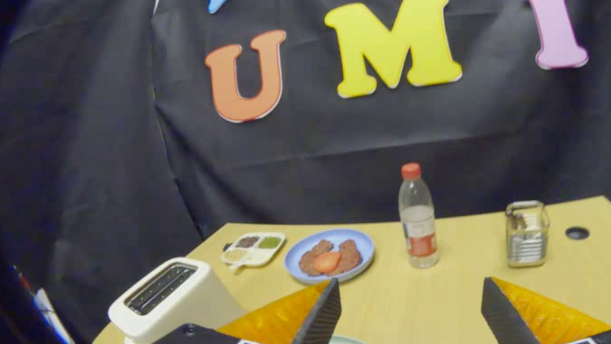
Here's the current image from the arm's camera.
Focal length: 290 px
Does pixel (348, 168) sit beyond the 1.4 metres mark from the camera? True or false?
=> false
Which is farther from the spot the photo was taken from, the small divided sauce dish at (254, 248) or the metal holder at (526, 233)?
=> the small divided sauce dish
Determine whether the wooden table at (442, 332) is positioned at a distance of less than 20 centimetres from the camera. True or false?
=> false
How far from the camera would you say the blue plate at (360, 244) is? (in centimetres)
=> 63.5 centimetres
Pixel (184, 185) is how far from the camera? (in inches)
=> 43.9 inches
